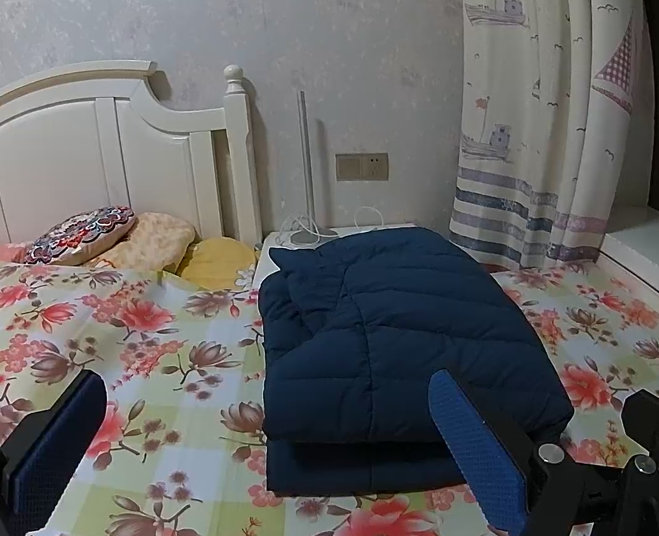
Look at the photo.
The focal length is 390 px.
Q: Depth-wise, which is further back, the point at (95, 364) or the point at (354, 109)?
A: The point at (354, 109)
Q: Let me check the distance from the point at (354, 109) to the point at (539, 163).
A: 628 millimetres
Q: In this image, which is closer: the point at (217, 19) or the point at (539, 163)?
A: The point at (539, 163)
